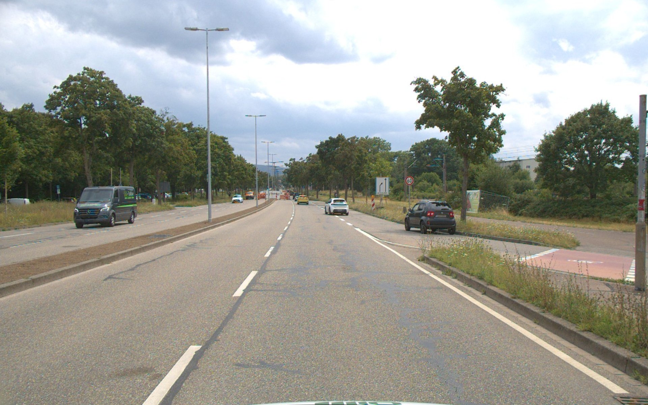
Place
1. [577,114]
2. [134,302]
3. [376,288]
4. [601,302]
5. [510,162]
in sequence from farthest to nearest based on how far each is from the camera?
[510,162]
[577,114]
[376,288]
[134,302]
[601,302]

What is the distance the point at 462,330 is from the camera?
6399mm

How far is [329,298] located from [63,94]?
46.0m

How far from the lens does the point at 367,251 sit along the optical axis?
15.7m

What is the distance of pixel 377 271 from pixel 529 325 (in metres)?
4.98

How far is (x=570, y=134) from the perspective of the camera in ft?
189

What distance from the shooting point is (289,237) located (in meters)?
21.2

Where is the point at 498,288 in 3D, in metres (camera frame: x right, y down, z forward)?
(2.75, 1.38, 8.87)

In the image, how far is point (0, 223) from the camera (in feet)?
98.6

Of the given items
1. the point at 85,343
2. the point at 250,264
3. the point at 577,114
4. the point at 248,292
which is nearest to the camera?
the point at 85,343

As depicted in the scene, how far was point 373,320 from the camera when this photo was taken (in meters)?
6.91

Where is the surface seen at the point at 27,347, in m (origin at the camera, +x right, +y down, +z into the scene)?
(-3.04, 1.43, 5.50)

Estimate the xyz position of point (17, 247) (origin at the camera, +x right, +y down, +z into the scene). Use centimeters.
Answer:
(-1007, 149, 1760)

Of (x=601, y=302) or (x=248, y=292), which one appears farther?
(x=248, y=292)

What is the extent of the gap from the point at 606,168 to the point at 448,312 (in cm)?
5950

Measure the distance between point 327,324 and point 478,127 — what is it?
22979 mm

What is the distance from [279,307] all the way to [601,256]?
12.8 m

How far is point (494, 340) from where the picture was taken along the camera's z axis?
6109 mm

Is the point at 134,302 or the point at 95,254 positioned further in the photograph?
the point at 95,254

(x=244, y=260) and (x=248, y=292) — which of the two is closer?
(x=248, y=292)

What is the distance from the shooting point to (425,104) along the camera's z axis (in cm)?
2865

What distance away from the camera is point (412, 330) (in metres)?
6.45

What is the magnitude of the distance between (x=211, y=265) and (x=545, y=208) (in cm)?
5467
